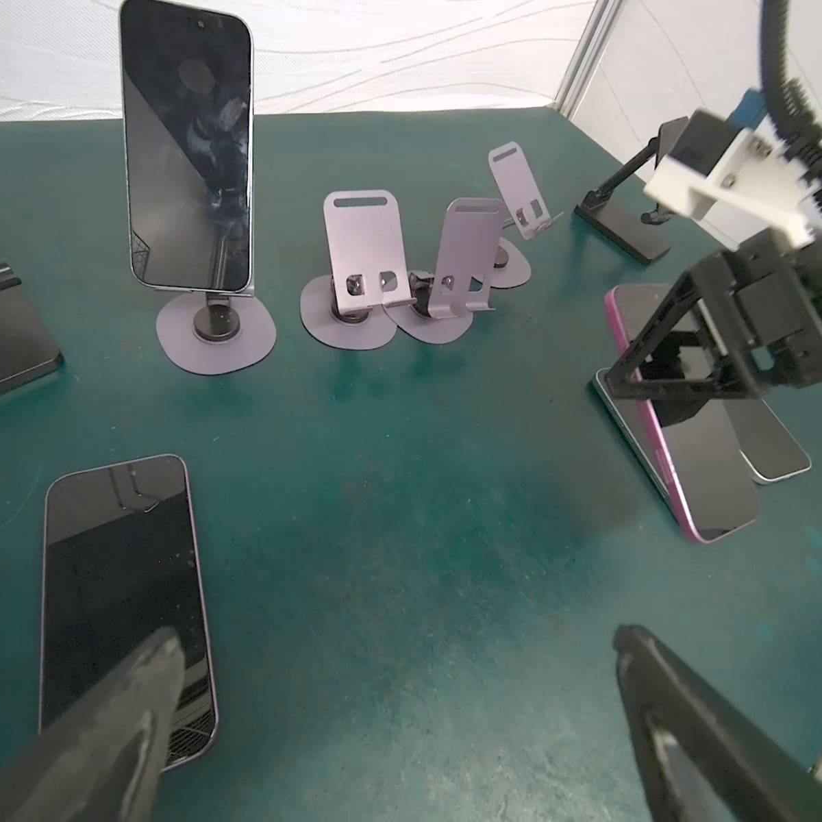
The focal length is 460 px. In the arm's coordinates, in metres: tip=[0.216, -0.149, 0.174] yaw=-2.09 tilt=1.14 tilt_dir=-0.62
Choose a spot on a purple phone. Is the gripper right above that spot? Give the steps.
Purple phone: at (714, 472)
Where the gripper would land: (313, 733)
Offset right in the image ~ 0.278 m
Offset up in the image ~ 0.151 m
Image right, in the arm's axes = (cos(yaw), sin(yaw)) = (cos(-2.09), sin(-2.09)) = (-0.496, -0.868)
Image up, in the arm's axes = (-sin(yaw), cos(yaw)) = (0.868, -0.496)
Move = offset right * image right + offset up * image up = 0.278 * (-0.496, -0.868) + 0.151 * (0.868, -0.496) = (-0.007, -0.316) m
Target = tip + move = (0.216, -0.149) + (-0.007, -0.316) = (0.209, -0.465) m
Distance to move = sqrt((-0.007)**2 + (-0.316)**2) = 0.316 m
Lined up (within 0.02 m)? 0.316 >= 0.02, so no
